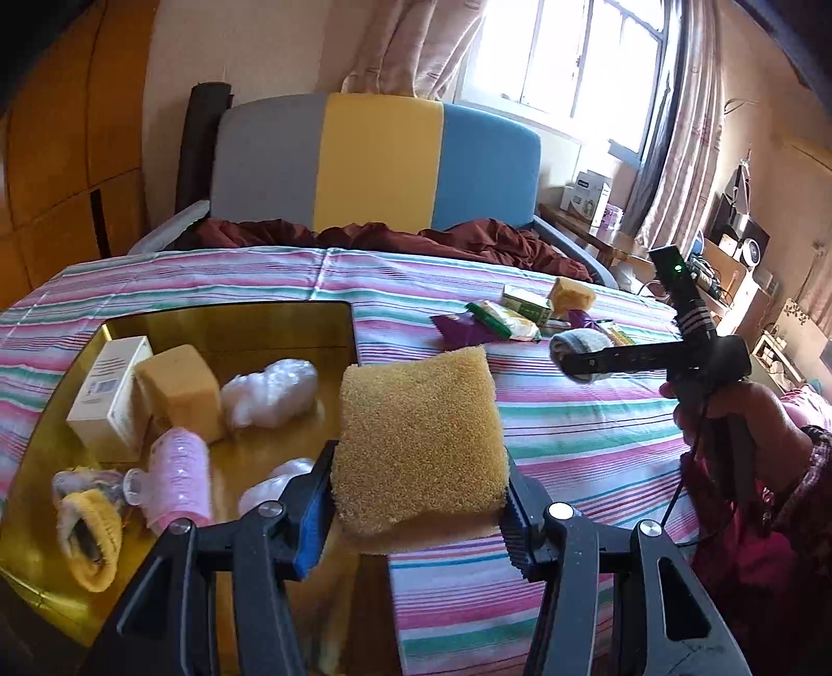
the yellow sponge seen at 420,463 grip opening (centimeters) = 5
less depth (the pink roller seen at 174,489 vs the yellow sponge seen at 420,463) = yellow sponge
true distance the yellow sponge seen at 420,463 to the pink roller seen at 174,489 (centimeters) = 15
